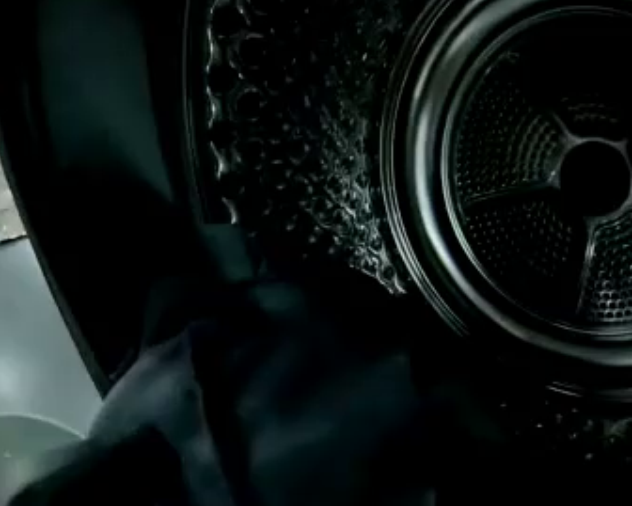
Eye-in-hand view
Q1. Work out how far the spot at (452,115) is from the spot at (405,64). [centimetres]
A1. 9.4 centimeters.

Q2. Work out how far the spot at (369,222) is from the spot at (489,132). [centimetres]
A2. 21.2 centimeters.

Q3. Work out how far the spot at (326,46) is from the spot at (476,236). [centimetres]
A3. 32.5 centimeters.

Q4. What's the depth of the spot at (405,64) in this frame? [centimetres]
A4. 35.7 centimeters.

